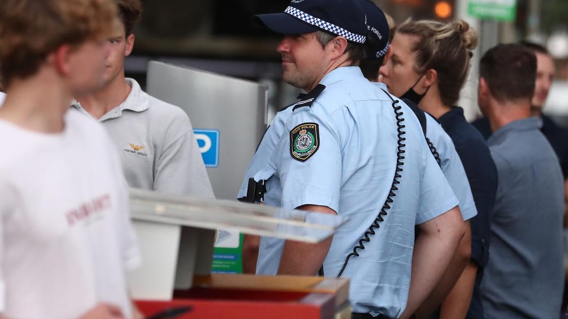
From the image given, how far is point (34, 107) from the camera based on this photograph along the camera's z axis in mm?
3451

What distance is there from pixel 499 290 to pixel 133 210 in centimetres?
450

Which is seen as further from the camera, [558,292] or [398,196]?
[558,292]

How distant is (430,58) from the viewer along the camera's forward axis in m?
8.24

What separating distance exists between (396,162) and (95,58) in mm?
2719

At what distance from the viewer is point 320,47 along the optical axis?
6.46m

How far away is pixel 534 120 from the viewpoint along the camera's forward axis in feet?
29.1

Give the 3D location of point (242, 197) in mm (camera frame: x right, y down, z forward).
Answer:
(-153, 141, 6559)

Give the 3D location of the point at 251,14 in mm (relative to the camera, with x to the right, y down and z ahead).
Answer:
(-537, -2436, 29681)

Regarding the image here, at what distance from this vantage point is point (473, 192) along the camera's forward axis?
7.80m

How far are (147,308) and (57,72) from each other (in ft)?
2.89

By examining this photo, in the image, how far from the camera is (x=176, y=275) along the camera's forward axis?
185 inches

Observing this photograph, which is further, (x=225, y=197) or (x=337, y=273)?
(x=225, y=197)

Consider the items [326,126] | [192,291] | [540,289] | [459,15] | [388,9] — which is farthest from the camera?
[388,9]

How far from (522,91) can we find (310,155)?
355cm

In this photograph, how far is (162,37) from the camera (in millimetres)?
31120

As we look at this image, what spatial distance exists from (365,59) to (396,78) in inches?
58.0

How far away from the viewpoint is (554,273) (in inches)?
341

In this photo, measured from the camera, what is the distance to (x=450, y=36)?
8389mm

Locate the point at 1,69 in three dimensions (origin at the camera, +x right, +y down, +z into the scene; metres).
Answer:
(-0.56, -0.18, 3.53)

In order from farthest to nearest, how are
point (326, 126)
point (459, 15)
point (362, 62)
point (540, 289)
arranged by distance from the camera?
1. point (459, 15)
2. point (540, 289)
3. point (362, 62)
4. point (326, 126)

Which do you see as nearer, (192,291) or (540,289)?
(192,291)

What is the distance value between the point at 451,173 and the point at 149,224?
308 centimetres
